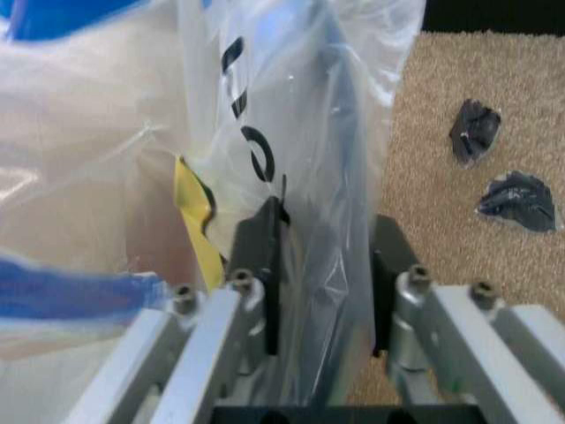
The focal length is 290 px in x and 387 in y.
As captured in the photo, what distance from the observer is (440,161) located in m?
0.331

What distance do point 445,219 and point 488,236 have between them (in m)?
0.041

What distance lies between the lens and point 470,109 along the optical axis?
32.8 cm

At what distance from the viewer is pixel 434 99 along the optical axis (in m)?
0.353

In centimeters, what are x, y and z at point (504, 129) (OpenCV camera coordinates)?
(24.8, -7.0, 31.3)

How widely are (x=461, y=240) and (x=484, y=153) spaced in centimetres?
8.1

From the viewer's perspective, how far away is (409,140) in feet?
1.155

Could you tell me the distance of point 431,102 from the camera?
1.160 feet

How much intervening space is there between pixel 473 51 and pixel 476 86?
3.7cm

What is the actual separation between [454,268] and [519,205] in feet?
0.263

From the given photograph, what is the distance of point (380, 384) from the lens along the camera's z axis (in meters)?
0.284

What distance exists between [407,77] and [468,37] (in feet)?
0.251

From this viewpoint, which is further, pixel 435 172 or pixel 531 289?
pixel 435 172

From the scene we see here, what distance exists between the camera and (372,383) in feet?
0.938

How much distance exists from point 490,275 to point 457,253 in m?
0.031

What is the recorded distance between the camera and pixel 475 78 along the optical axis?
33.9 cm

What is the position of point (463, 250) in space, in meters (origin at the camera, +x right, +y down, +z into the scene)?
(0.190, 0.028, 0.294)

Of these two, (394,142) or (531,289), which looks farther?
(394,142)

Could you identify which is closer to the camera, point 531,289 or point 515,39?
point 531,289

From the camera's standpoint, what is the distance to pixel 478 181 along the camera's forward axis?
1.012ft

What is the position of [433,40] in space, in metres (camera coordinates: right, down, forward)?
(0.200, -0.170, 0.371)
